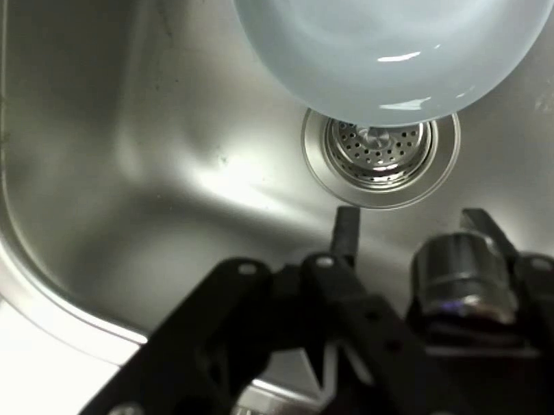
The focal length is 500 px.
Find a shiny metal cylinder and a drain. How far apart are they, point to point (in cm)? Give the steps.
Shiny metal cylinder: pixel (465, 278), depth ≈ 11.9 cm
Drain: pixel (379, 166), depth ≈ 41.1 cm
Difference in the image plane ≈ 4.7 cm
Depth difference = 41.1 − 11.9 = 29.2 cm
Total distance = √(difference in the image plane² + depth difference²) = √(4.7² + 29.2²) = 29.6 cm
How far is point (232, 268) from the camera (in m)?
0.12
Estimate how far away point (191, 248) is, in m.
0.38
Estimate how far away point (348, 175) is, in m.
0.42
